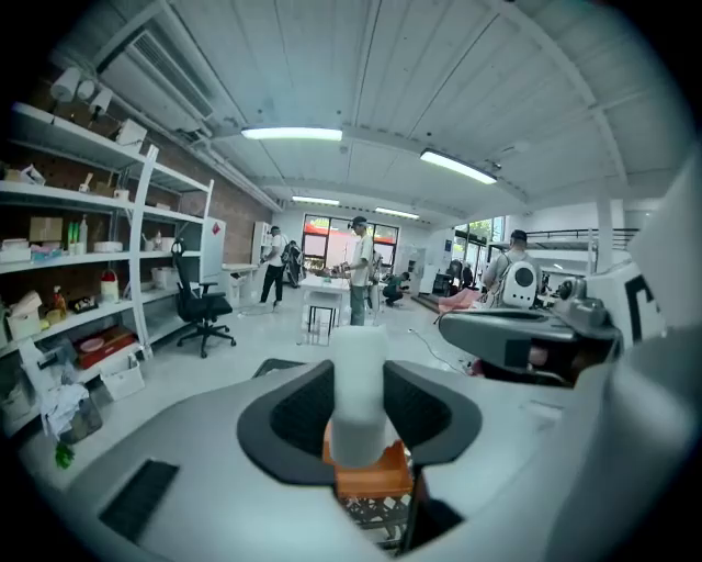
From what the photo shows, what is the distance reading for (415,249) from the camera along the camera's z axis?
5344 millimetres

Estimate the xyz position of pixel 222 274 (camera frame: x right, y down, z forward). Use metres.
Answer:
(-2.388, -0.074, 2.553)

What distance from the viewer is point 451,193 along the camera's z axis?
305.5 centimetres

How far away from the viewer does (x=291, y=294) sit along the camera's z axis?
13.549ft

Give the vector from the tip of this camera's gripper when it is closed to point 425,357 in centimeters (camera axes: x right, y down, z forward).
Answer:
(93.1, 97.5, 184.6)

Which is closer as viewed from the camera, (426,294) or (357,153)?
(357,153)

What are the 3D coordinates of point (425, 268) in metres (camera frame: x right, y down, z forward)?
(2.474, -0.369, 5.450)

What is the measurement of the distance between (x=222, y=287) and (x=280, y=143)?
268.3 centimetres

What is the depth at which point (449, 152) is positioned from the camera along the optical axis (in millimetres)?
1840

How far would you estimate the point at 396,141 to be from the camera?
5.806 ft

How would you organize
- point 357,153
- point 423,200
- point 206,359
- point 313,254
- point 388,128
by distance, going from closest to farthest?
point 206,359 → point 388,128 → point 357,153 → point 423,200 → point 313,254

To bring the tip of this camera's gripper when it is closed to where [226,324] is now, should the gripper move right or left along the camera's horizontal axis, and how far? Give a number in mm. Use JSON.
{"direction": "left", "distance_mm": 1882}

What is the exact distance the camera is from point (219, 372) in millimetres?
1168

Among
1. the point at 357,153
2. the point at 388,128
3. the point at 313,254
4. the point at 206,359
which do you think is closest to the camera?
the point at 206,359

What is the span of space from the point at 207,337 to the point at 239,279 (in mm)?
1542

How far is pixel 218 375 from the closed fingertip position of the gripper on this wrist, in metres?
1.796

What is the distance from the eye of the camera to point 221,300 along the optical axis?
163.6cm

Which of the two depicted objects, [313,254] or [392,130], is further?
[313,254]

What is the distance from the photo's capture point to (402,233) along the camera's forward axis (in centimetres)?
520.3

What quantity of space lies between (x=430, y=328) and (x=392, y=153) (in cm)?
314.5

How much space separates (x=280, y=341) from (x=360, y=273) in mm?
1340

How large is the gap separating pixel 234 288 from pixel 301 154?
2.744 m

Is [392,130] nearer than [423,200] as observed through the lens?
Yes

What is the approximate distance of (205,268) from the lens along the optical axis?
6.065 ft

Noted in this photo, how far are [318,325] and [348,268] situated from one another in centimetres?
114.8

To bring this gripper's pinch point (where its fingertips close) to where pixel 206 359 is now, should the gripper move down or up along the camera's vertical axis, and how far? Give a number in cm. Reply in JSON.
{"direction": "down", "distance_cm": 77.0}

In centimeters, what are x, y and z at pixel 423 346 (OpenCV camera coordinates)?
(104.6, 100.1, 225.1)
